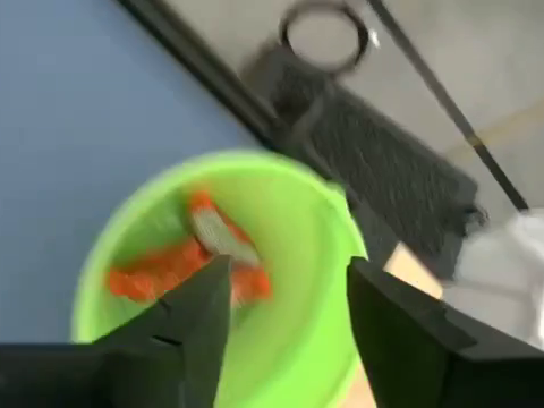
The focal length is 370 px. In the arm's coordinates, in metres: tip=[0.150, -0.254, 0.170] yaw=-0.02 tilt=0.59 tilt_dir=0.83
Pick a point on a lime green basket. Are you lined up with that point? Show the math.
Lime green basket: at (291, 356)
Where the gripper would land: (184, 247)
Gap right in the image ≈ 0.050 m
Gap up in the image ≈ -0.059 m
Image right, in the arm's axes = (cos(yaw), sin(yaw)) = (cos(-0.02), sin(-0.02)) = (1.000, -0.020)
Image up, in the arm's axes = (-sin(yaw), cos(yaw)) = (0.020, 1.000)
Move = gap right · image right + gap up · image up = 0.050 · (1.000, -0.020) + (-0.059) · (0.020, 1.000) = (0.049, -0.060) m
New position = tip + move = (0.150, -0.254) + (0.049, -0.060) = (0.199, -0.314) m
Length of the move = √(0.049² + (-0.060)²) = 0.077 m
Lined up (within 0.02 m)? 0.077 ≥ 0.02, so no
